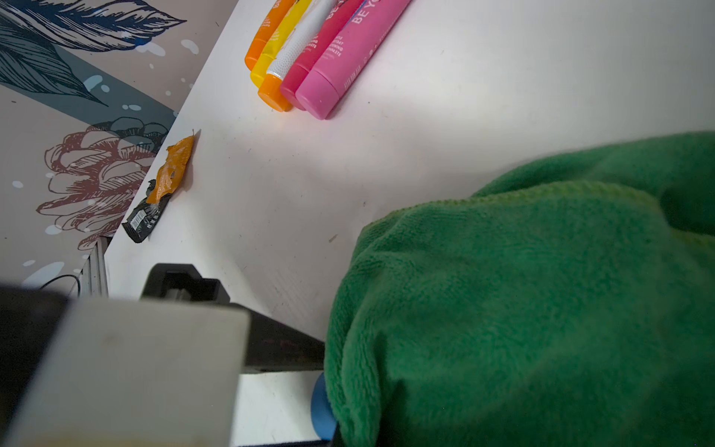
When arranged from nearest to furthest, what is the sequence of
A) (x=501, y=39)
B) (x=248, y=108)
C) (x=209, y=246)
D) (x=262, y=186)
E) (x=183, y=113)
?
(x=501, y=39), (x=262, y=186), (x=209, y=246), (x=248, y=108), (x=183, y=113)

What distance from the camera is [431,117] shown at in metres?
0.156

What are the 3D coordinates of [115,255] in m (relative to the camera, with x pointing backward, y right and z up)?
(-0.414, -0.405, -0.053)

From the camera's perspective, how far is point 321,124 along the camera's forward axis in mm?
215

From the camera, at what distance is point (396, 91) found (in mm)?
178

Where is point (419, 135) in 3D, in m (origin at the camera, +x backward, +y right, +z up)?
(-0.157, 0.038, 0.051)

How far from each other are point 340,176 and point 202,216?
7.64 inches

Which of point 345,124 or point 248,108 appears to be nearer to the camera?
point 345,124

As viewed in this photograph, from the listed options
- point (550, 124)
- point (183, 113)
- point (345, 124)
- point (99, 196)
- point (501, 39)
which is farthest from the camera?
point (99, 196)

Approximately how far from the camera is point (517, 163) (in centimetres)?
12.2

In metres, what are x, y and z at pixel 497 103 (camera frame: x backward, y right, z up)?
(-0.136, 0.075, 0.060)

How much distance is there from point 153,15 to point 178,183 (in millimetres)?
305

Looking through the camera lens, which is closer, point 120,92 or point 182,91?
point 120,92

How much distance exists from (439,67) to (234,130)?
247 millimetres

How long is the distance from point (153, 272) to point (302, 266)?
3.66 inches

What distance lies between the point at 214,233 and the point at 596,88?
30.8 centimetres

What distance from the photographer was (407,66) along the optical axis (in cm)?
17.9

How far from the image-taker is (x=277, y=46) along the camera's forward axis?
0.241 metres

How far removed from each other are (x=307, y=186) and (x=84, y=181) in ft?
1.685

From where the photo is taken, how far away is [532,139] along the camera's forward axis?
0.398 feet

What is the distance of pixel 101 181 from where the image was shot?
1.514 ft

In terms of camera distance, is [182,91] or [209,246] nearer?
[209,246]

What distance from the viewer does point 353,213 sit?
0.556 feet
